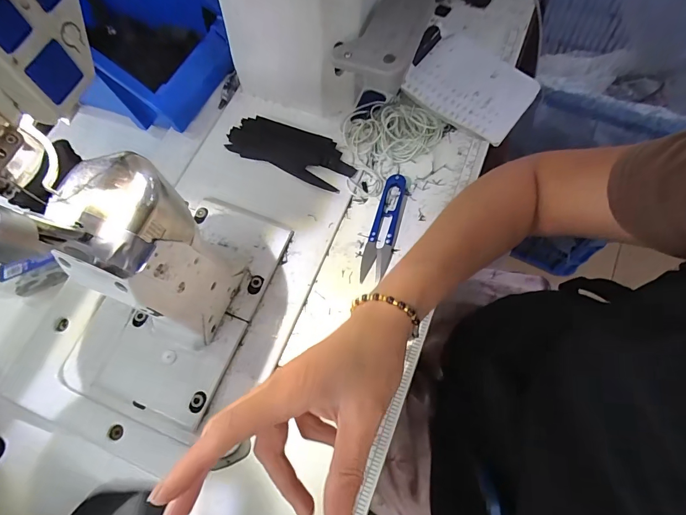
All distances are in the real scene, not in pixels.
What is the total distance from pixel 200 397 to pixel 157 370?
0.156 ft

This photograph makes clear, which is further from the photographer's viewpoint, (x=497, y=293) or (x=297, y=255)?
(x=497, y=293)

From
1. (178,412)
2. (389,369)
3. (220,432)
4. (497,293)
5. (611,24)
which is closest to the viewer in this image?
(220,432)

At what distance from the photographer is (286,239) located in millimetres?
376

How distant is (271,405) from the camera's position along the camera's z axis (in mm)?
197

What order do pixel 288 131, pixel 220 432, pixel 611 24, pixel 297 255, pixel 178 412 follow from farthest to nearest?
pixel 611 24
pixel 288 131
pixel 297 255
pixel 178 412
pixel 220 432

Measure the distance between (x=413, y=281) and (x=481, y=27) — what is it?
367 millimetres

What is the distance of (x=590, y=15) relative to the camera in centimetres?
79.2

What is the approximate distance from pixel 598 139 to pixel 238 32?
584 millimetres

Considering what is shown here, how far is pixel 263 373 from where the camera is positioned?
33.8 cm

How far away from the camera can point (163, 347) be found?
339mm

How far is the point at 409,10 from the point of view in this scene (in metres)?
0.36

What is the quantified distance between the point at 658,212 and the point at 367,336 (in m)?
0.20

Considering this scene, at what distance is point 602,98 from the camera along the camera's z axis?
23.45 inches

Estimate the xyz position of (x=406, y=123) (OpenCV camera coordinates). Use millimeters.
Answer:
(70, -147, 417)

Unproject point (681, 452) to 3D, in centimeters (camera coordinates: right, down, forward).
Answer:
(15.9, 9.2, 17.9)

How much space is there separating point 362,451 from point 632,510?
0.449 ft

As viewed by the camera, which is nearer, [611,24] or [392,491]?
[392,491]

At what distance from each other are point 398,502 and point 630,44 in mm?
974

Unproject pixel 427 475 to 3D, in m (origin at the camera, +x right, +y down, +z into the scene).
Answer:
(0.097, 0.253, 0.442)

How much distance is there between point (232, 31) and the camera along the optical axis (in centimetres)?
37.9

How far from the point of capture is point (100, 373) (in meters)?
0.34
